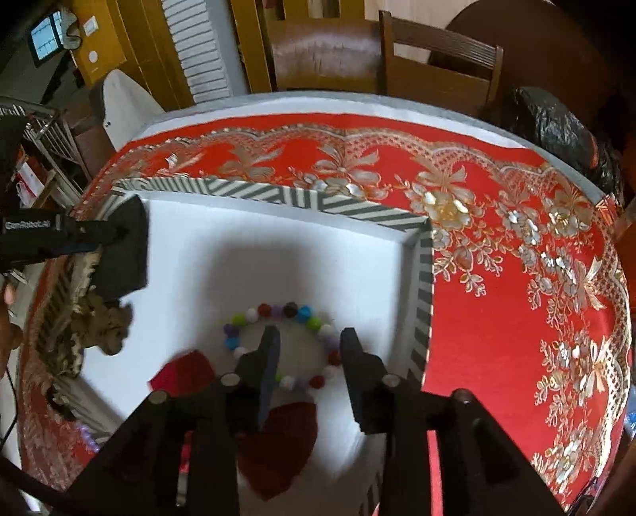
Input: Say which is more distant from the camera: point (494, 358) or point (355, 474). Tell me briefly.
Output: Point (494, 358) is deeper.
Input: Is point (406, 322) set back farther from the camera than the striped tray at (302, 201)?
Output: no
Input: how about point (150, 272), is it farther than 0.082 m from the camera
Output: yes
